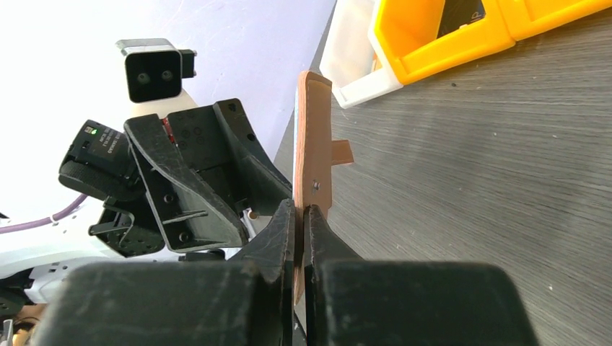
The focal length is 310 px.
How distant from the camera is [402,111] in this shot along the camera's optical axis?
37.1 cm

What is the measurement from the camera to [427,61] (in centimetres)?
29.8

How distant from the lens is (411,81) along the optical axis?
0.325 m

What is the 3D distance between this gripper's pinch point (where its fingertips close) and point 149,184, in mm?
125

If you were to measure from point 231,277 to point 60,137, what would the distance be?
78.7 centimetres

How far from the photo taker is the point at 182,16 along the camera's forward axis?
0.657 metres

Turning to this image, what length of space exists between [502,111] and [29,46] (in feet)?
2.564

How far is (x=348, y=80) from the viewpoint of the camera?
44.1cm

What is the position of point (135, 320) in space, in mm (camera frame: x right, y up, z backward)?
(-17, -14, -31)

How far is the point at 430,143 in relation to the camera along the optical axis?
12.46 inches

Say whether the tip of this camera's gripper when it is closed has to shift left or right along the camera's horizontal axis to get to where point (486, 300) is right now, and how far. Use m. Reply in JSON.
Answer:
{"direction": "right", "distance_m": 0.022}

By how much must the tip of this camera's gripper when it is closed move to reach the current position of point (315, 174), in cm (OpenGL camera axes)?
(0.7, 1.7, 1.3)

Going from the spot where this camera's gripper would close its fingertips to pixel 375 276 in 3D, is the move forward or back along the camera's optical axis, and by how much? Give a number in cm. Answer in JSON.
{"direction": "back", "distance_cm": 11.6}

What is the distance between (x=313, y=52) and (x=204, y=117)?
59.8cm

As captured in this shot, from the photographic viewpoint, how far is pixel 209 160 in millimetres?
239

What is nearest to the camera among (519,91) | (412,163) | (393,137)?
(519,91)

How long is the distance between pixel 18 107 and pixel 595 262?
860 millimetres

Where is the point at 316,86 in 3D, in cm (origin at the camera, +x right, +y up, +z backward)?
(0.4, 3.9, -13.8)

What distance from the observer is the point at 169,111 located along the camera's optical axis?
0.252 m

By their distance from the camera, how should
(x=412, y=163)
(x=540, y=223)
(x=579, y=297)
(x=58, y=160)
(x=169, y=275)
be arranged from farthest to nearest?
1. (x=58, y=160)
2. (x=412, y=163)
3. (x=540, y=223)
4. (x=579, y=297)
5. (x=169, y=275)

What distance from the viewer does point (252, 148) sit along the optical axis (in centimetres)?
23.7

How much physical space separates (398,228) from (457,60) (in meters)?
0.169

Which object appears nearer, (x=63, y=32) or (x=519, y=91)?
(x=519, y=91)

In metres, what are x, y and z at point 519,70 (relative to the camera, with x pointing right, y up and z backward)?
(0.174, 0.085, -0.253)

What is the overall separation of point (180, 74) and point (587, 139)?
29.2 centimetres

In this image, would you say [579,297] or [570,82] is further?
[570,82]

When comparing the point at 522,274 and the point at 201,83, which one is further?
the point at 201,83
